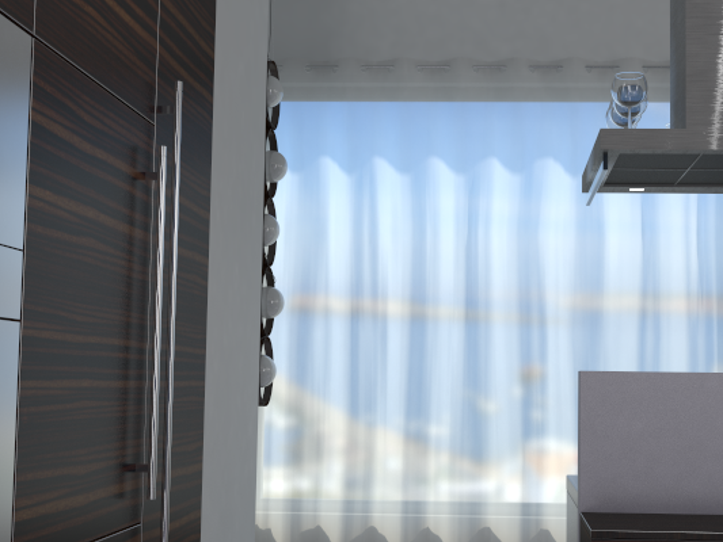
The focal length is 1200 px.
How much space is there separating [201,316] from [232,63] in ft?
3.56

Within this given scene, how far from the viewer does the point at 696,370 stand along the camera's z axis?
660cm

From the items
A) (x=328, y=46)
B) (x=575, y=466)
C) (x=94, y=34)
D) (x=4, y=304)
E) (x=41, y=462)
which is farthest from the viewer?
(x=328, y=46)

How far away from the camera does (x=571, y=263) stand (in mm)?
6712

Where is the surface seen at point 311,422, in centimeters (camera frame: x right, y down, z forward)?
(-28, 86, 686)

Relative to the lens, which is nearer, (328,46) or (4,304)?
(4,304)

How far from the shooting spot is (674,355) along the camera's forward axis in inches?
261

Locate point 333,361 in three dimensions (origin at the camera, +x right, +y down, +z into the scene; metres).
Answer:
(-0.16, 0.51, 6.87)

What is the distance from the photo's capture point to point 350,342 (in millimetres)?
6820

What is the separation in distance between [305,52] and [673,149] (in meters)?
3.61

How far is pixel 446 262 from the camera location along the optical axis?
22.4ft

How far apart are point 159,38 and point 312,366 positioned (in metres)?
3.93

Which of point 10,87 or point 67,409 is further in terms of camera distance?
point 67,409

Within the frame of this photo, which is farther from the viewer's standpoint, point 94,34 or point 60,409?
point 94,34

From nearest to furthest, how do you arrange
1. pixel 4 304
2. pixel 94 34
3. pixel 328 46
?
pixel 4 304, pixel 94 34, pixel 328 46

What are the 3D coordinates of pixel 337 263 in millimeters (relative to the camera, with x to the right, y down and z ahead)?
(-137, -42, 6917)

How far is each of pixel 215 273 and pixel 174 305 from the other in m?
0.90

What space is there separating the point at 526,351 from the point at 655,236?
3.23 ft

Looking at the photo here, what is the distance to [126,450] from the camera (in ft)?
9.52

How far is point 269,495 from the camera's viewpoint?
6.86 meters

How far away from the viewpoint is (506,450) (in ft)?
21.9

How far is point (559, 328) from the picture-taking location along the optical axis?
6.72m

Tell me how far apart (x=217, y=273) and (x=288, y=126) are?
10.0 ft
